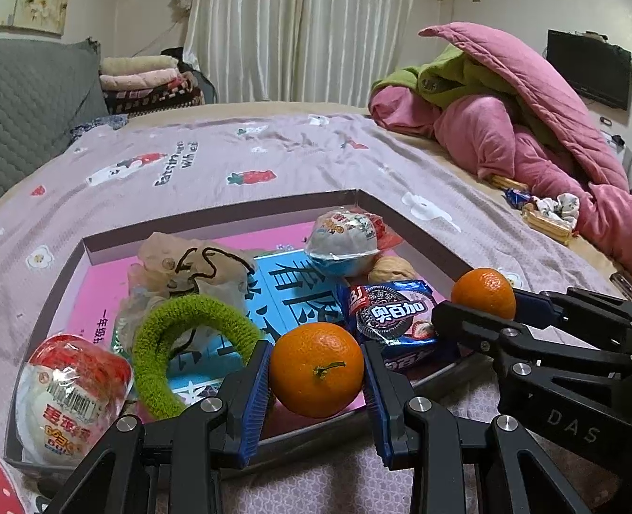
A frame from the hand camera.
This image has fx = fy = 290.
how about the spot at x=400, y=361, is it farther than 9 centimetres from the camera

Yes

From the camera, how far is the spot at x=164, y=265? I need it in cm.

15.9 centimetres

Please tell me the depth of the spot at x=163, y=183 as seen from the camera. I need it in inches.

15.6 inches

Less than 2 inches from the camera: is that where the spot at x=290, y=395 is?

No

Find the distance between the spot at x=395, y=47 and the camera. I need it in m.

2.381 metres

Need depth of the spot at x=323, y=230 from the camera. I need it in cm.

19.9 centimetres

